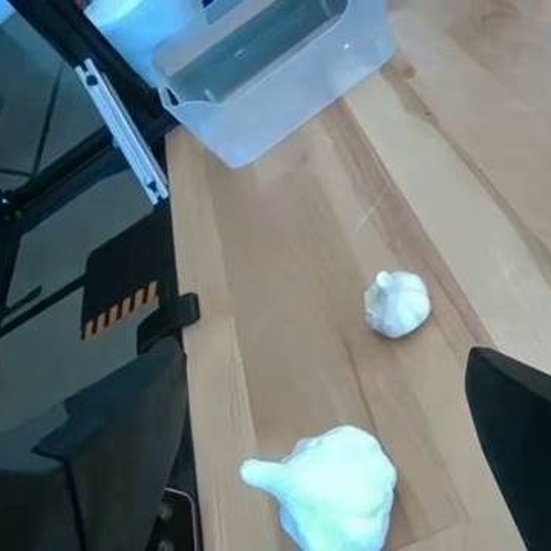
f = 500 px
Q1. Distance from the jaw tips to the small garlic bulb @ 395,297 along the approach axis?
A. 23.7 cm
B. 14.4 cm
A1. B.

Q2. To grab the small garlic bulb @ 395,297, do I steer left or right?
A. right
B. left
A2. A.

Q3. What is the distance that the fingertips are from the large garlic bulb @ 331,482?
A. 8.0 cm
B. 16.3 cm
C. 5.6 cm
D. 11.4 cm
A3. D.

